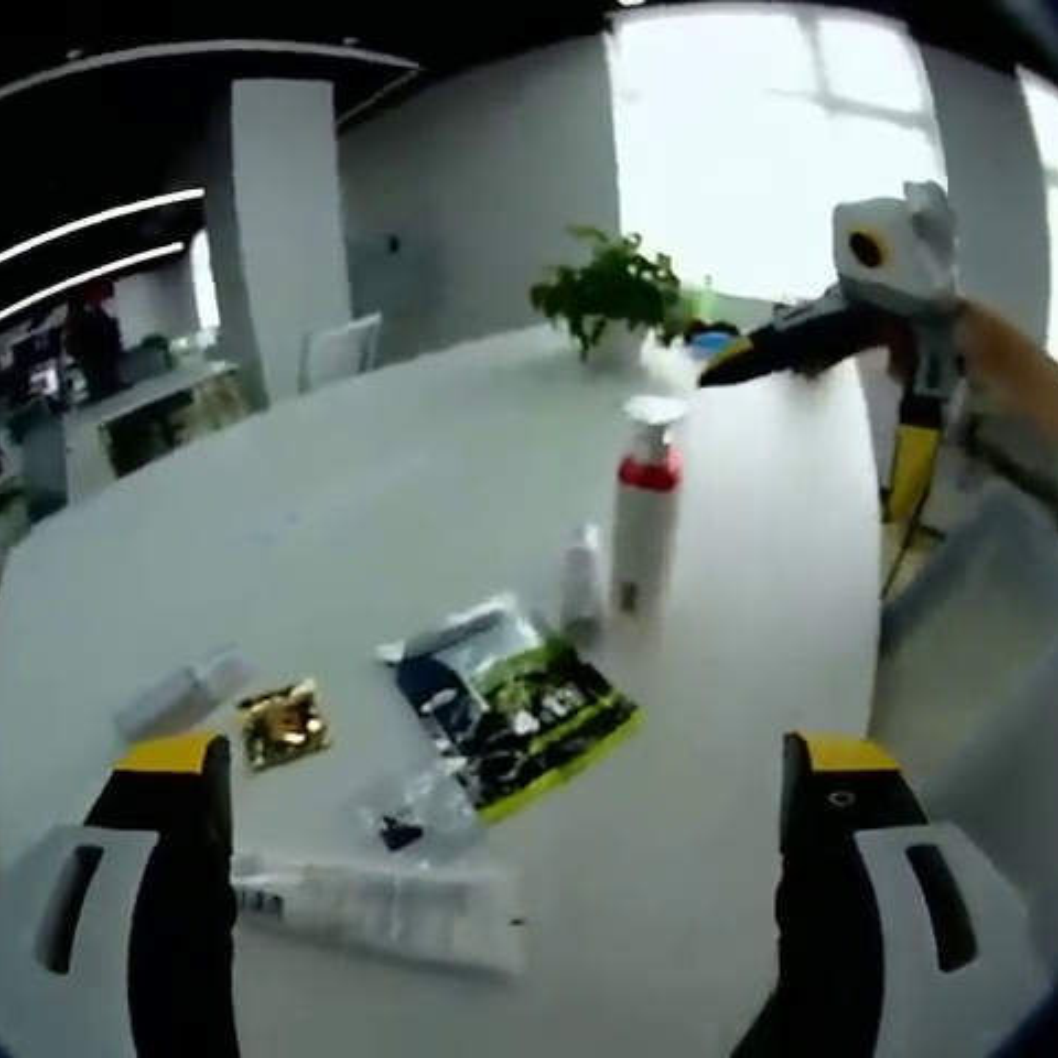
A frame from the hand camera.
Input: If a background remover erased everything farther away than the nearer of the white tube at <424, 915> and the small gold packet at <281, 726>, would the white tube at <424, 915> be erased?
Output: No.
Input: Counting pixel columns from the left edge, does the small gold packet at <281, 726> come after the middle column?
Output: No.
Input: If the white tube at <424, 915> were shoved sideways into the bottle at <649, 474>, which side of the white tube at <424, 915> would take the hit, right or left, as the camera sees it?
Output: Right.
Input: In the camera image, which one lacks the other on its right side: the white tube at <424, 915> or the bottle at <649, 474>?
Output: The bottle.
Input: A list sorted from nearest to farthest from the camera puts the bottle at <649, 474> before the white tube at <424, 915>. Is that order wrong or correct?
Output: Wrong.
